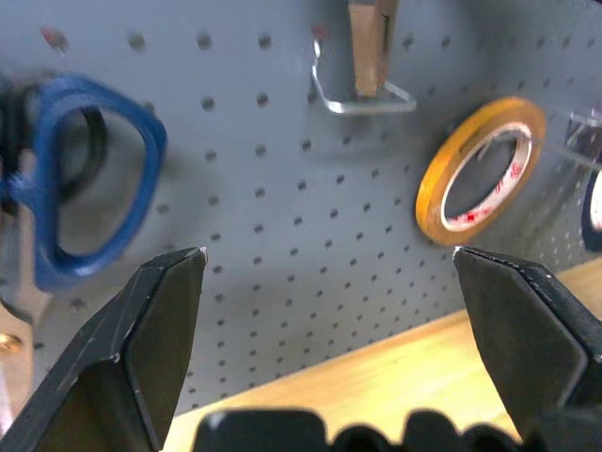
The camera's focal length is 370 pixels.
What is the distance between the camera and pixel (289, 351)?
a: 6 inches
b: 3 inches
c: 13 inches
c
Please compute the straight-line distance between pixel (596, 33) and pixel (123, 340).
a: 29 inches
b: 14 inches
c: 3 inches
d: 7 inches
b
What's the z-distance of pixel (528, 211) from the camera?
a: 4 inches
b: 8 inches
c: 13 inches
c
